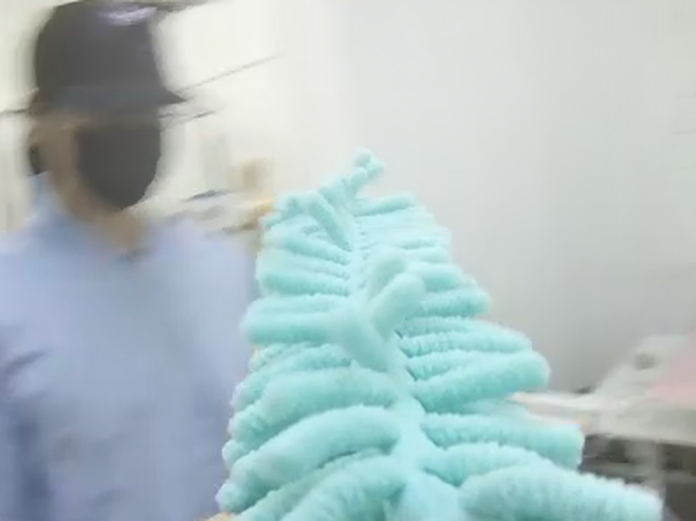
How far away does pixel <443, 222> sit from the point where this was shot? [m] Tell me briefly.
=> The distance from the camera to pixel <443, 222> is 2.43 m.
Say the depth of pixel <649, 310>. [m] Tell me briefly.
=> Pixel <649, 310> sits 3.26 m from the camera.
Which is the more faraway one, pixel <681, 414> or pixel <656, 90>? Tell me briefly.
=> For pixel <681, 414> versus pixel <656, 90>, the deeper object is pixel <656, 90>.
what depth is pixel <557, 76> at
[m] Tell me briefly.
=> Pixel <557, 76> is at a depth of 3.37 m.
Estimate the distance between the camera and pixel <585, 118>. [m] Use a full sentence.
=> From where the picture was taken, pixel <585, 118> is about 3.33 m away.
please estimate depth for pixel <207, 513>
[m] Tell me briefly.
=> The camera's distance to pixel <207, 513> comes out to 0.67 m.
